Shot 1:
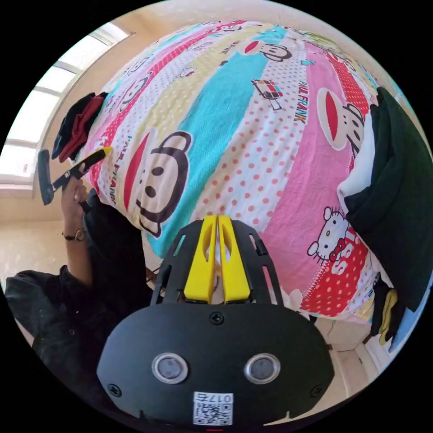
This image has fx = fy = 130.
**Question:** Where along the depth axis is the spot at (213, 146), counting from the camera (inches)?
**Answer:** approx. 8.4in

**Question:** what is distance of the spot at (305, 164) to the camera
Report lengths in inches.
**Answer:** approx. 7.0in

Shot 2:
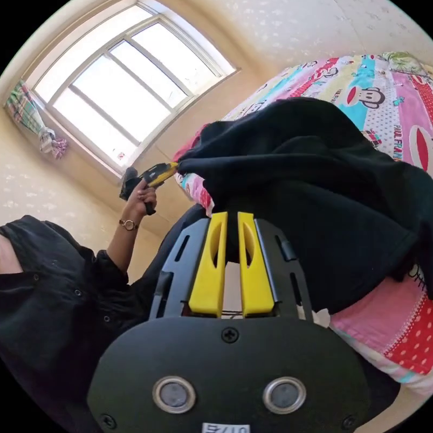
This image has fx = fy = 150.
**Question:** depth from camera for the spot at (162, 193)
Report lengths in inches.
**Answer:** approx. 68.6in

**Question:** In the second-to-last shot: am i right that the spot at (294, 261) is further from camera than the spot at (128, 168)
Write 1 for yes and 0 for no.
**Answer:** 0

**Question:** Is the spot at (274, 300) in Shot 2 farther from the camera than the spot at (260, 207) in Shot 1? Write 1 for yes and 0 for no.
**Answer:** 0

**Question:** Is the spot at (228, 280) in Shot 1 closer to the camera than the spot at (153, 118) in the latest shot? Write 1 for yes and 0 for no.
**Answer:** 1

